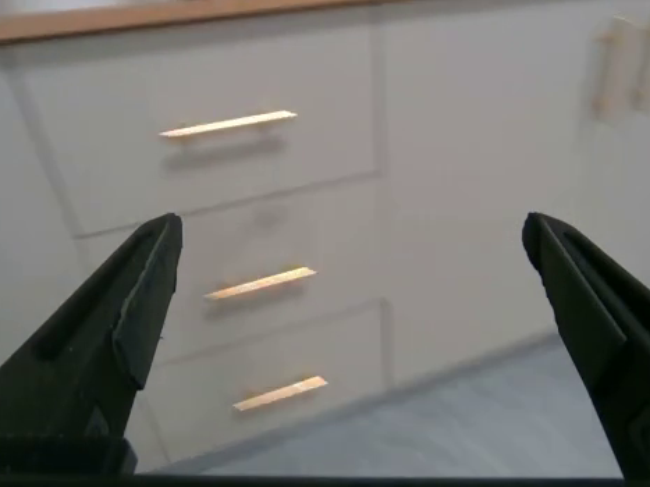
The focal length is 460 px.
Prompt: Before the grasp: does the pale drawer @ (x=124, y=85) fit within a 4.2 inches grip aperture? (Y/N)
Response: N

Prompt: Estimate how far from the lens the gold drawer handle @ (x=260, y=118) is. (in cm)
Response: It's 52 centimetres away.

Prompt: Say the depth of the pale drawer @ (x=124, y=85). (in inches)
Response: 18 inches, roughly.

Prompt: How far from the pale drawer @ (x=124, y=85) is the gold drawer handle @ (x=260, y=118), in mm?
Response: It comes to 145 millimetres.

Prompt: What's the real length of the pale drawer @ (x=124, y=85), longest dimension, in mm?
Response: Estimated 360 millimetres.

